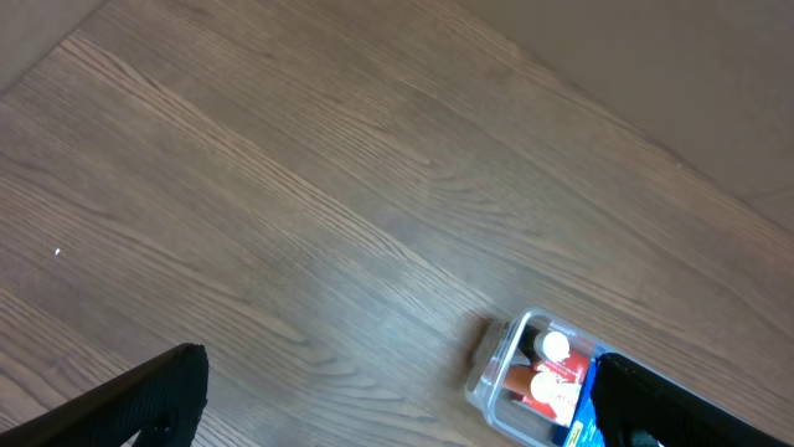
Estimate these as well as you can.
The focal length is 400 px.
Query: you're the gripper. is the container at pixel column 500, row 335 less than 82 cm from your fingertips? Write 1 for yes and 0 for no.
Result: 1
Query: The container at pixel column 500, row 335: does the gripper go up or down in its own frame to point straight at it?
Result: down
